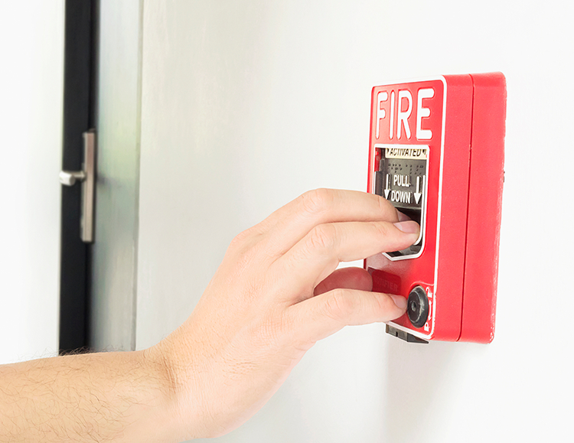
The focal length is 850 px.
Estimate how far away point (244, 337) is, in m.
0.514
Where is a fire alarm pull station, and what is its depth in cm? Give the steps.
Pixel: (443, 201)
Edge pixels: (438, 77), (443, 339)
Size in pixels = √((443 − 438)² + (339 − 77)²) = 262 px
Physical size ≈ 13.9 cm
Depth = focal length × physical size / size in pixels = 850 × 13.9 / 262 = 45.1 cm
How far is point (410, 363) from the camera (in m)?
0.533
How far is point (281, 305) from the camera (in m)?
0.498
